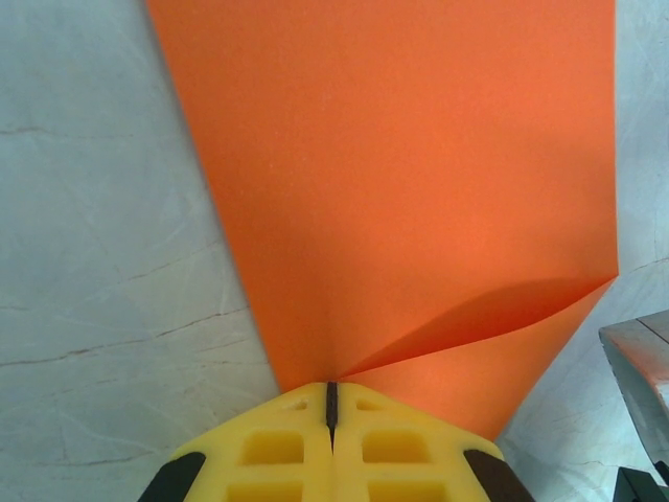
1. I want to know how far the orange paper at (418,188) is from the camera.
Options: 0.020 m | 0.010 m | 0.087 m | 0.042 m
0.087 m
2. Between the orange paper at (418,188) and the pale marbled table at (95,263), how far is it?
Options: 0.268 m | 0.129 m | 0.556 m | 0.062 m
0.062 m
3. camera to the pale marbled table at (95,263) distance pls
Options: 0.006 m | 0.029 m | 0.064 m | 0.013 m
0.064 m
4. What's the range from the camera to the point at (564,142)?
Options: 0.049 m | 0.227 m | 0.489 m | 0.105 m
0.105 m
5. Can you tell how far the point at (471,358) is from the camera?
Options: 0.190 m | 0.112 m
0.112 m
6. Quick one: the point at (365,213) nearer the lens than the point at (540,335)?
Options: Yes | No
Yes
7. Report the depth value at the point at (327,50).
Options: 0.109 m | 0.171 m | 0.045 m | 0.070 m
0.070 m
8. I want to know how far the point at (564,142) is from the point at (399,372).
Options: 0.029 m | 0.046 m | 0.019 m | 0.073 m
0.073 m
